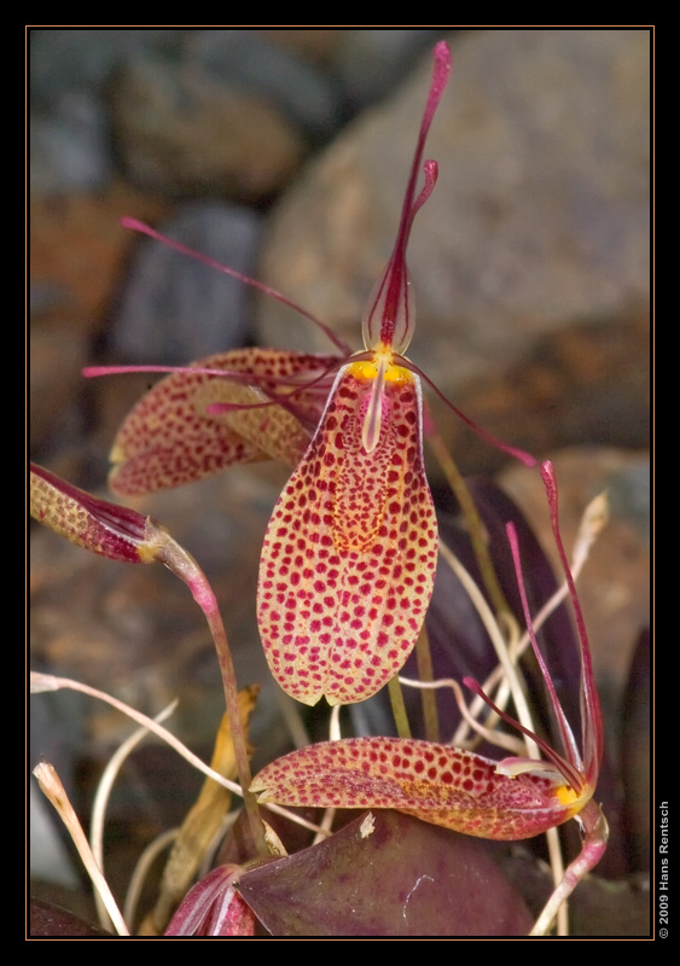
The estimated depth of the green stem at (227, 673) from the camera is 10.0 cm.
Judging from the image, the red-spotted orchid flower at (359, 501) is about 5.0 cm long.
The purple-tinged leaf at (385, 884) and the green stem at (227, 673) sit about 1.9 cm from each other.
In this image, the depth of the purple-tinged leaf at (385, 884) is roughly 9.7 cm.
